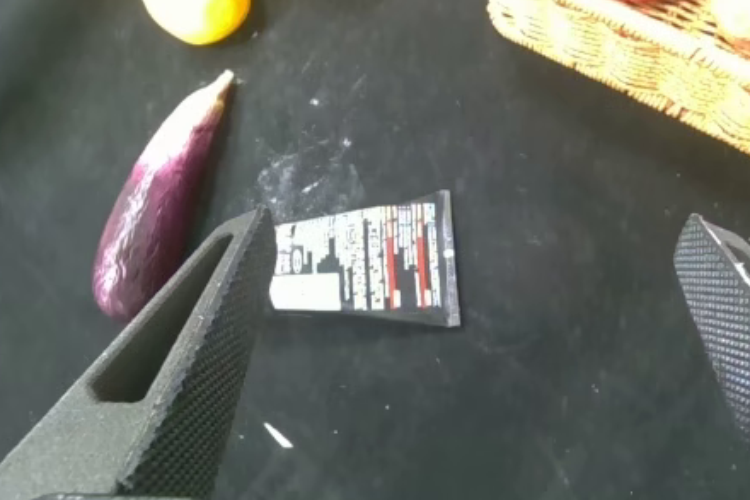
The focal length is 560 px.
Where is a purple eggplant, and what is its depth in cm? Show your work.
Pixel: (140, 250)
Edge pixels: (121, 319), (182, 102)
Apparent size = √((182 - 121)² + (319 - 102)²) = 225 px
Actual size ≈ 14.4 cm
Depth = focal length · actual size / apparent size = 560 · 14.4 / 225 = 35.8 cm
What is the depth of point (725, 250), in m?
0.113
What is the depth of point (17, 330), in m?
0.395
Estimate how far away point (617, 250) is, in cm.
28.3
